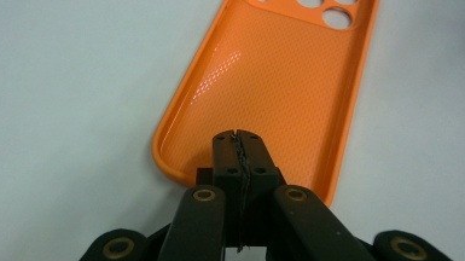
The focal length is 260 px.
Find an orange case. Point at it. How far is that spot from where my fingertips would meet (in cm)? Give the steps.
Where the fingertips would meet: at (232, 162), depth ≈ 11.4 cm
Orange case: at (269, 85), depth ≈ 12.1 cm
Forward = object depth − fingertip depth = 12.1 − 11.4 = 0.7 cm
Right of the fingertips ≈ 1.8 cm
Down from the fingertips ≈ -3.5 cm
Total distance = √(forward² + right² + down²) = √(0.7² + 1.8² + (-3.5)²) = 4.0 cm
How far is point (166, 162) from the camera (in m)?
0.113
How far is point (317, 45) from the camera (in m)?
0.138
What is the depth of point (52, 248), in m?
0.102
